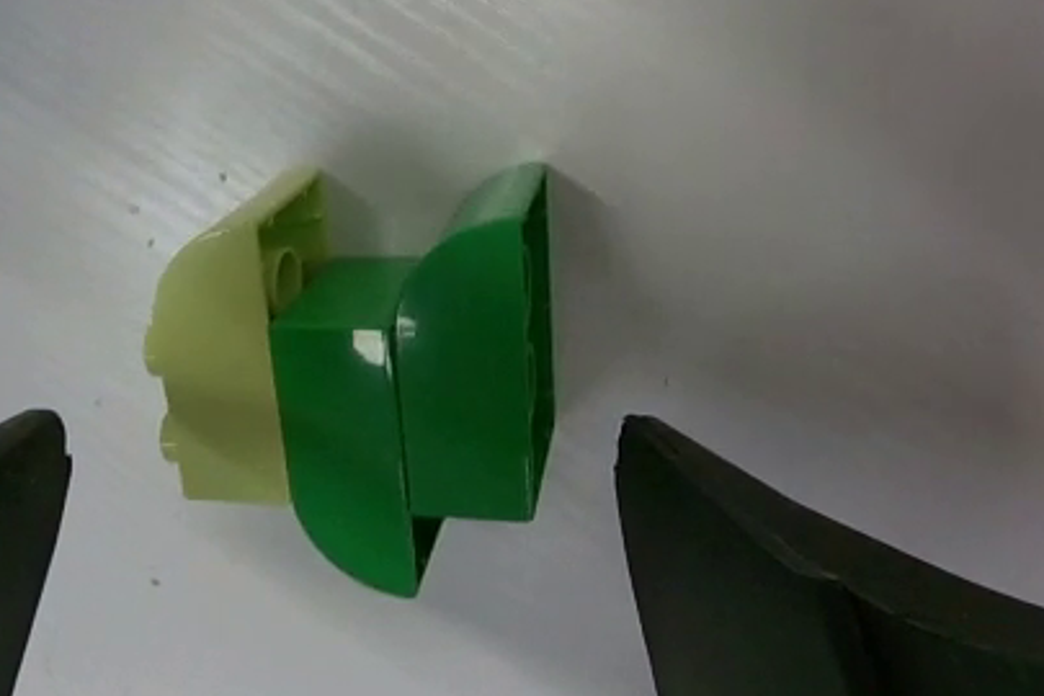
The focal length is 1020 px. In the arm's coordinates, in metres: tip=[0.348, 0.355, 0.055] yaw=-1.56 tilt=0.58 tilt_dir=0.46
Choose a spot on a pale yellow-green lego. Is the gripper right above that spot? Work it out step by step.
Pale yellow-green lego: pixel (253, 261)
Spot straight below the gripper: (346, 423)
Gap right in the picture ≈ -0.014 m
Gap up in the picture ≈ 0.025 m
Picture right, in the arm's axes = (cos(yaw), sin(yaw)) = (cos(-1.56), sin(-1.56)) = (0.011, -1.000)
Picture up, in the arm's axes = (-sin(yaw), cos(yaw)) = (1.000, 0.011)
Move = gap right · picture right + gap up · picture up = -0.014 · (0.011, -1.000) + 0.025 · (1.000, 0.011) = (0.025, 0.014) m
Target = tip + move = (0.348, 0.355) + (0.025, 0.014) = (0.373, 0.369) m
Distance to move = √(0.025² + 0.014²) = 0.029 m
Lined up (within 0.02 m)? 0.029 ≥ 0.02, so no
